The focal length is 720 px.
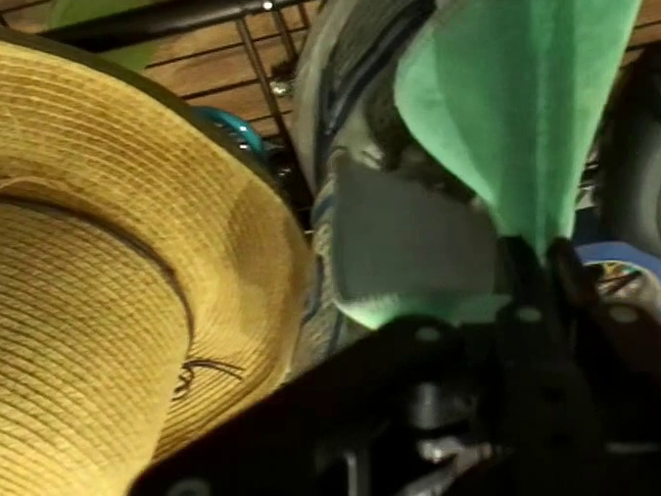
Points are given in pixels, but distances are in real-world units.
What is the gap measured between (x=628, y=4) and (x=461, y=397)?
0.093 m

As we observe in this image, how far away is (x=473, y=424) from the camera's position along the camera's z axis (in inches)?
4.93

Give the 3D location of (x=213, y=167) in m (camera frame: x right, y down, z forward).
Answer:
(-0.053, -0.037, 0.334)

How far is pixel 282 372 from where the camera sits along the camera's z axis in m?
0.436

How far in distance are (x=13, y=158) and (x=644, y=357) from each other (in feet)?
0.892

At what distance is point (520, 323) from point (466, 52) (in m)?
0.065

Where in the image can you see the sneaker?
[355, 74]

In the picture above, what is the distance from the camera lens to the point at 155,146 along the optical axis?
0.318 metres

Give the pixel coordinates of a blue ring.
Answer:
[650, 273]

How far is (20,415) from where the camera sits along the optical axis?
10.86 inches

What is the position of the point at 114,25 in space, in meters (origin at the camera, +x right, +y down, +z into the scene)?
(-0.088, -0.091, 0.300)

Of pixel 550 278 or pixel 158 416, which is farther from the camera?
pixel 158 416

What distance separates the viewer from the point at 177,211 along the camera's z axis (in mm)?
327

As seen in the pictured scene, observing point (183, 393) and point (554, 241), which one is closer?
point (554, 241)

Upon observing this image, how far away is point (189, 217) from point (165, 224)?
0.012m

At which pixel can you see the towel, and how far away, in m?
(532,78), 0.151 m

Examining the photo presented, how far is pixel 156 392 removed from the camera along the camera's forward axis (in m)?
0.325

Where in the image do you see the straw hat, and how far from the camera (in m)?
(14, 323), 0.279 m

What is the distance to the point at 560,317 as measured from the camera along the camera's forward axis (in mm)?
132

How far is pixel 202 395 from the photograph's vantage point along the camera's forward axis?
42.9 cm
